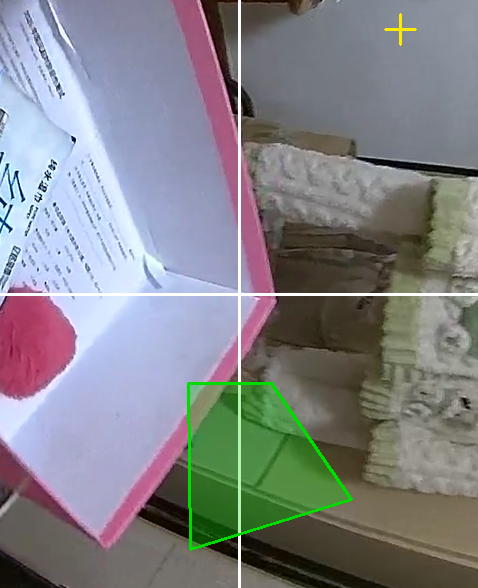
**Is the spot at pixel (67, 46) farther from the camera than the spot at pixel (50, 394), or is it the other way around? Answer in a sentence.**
The spot at pixel (50, 394) is more distant.

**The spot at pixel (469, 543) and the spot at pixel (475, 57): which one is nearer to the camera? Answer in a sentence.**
It's the spot at pixel (469, 543).

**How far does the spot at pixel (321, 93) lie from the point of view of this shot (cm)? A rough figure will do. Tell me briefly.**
152 centimetres.

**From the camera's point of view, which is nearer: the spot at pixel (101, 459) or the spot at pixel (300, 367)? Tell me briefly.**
The spot at pixel (101, 459).

